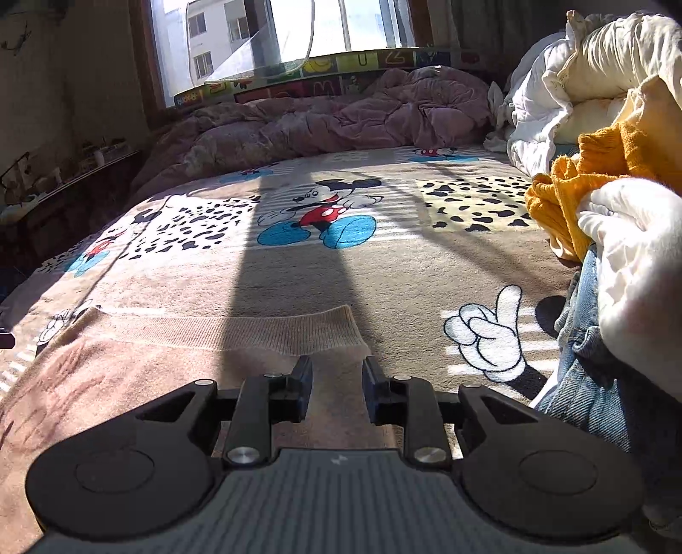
Query: please estimate depth for point column 139, row 483
[A] 0.067 metres
[B] 0.042 metres
[C] 0.106 metres
[D] 0.169 metres
Result: [B] 0.042 metres
Query: Is point column 267, row 79 further back in the scene than point column 361, row 218?
[A] No
[B] Yes
Result: [B] Yes
Query: ok so point column 370, row 154 and point column 568, row 270, which one is further away from the camera in this shot
[A] point column 370, row 154
[B] point column 568, row 270
Result: [A] point column 370, row 154
Query: Point column 452, row 341 is how far from the camera?
[A] 0.243 metres
[B] 0.117 metres
Result: [A] 0.243 metres
Query: Depth estimate for point column 163, row 426, please.
[A] 0.128 metres
[B] 0.061 metres
Result: [B] 0.061 metres
